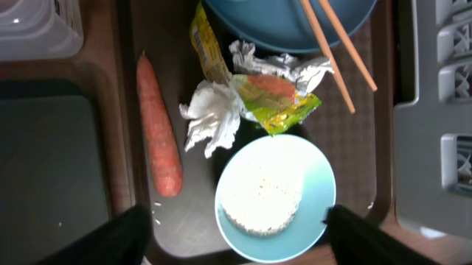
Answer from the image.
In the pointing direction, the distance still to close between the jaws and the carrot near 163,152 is 11.0 cm.
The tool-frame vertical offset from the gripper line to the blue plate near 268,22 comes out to 6.6 cm up.
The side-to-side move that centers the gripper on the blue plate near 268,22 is 3.2 cm to the right.
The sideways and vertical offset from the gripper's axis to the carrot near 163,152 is 6.5 cm to the left and 3.5 cm down.
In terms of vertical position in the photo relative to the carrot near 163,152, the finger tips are further down.
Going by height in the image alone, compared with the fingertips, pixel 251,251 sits lower.
